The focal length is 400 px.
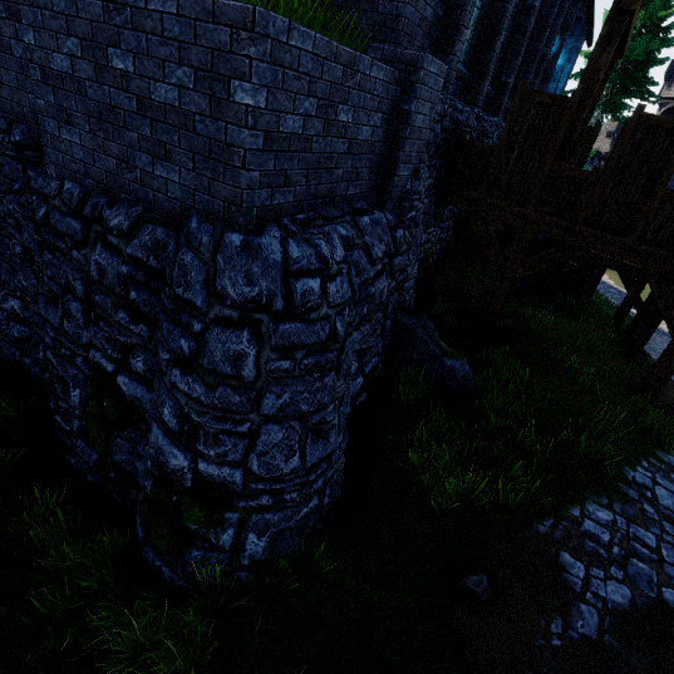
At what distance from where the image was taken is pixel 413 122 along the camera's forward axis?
6.37m

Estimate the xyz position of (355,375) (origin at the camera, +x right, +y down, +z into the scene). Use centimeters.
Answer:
(31, 65, 661)

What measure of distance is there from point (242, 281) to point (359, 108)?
3038mm

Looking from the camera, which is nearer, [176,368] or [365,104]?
[176,368]

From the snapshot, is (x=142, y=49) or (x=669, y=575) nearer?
(x=142, y=49)

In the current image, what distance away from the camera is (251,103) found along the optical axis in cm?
388

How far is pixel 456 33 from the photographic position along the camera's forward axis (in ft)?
26.8

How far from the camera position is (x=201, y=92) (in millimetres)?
4040

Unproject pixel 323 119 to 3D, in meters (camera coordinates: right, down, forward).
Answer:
(-0.16, -2.56, 4.83)

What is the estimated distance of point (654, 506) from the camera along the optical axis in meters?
5.86

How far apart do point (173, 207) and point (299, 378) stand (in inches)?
97.4

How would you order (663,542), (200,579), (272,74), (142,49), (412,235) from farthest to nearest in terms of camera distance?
(412,235), (663,542), (200,579), (142,49), (272,74)

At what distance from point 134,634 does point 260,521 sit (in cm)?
169

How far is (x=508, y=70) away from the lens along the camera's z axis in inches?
504

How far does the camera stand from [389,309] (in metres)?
7.12

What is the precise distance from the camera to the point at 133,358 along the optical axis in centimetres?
543

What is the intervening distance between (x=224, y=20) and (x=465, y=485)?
20.0ft

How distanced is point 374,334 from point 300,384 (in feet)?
8.70

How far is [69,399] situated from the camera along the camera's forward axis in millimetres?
6477

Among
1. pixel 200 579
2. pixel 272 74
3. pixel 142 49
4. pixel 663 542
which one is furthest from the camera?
pixel 663 542

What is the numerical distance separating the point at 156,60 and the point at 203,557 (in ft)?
18.0

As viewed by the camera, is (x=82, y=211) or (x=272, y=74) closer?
(x=272, y=74)

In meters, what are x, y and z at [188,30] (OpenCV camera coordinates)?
(-1.37, -2.84, 3.87)
